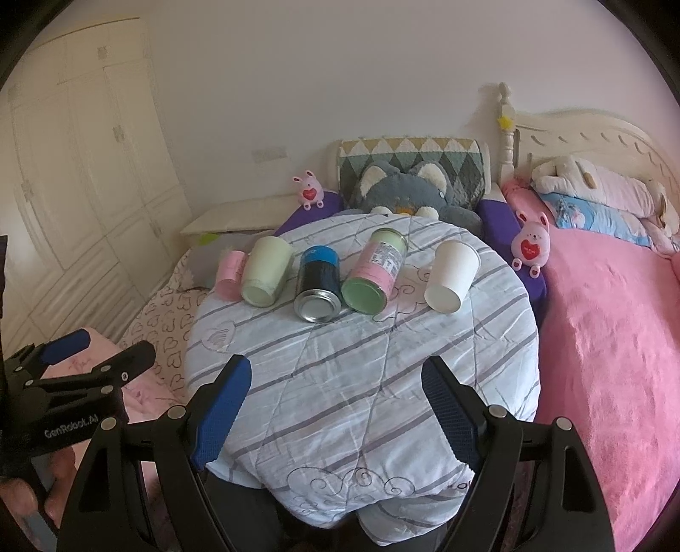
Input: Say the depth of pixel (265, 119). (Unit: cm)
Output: 124.9 cm.
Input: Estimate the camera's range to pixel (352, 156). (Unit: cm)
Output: 109.4 cm.
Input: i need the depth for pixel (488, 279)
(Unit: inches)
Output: 14.4 in.
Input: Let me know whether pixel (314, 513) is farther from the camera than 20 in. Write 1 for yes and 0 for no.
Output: 0
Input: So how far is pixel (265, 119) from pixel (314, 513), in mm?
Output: 1676 mm.
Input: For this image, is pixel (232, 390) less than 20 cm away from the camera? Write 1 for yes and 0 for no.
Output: 1
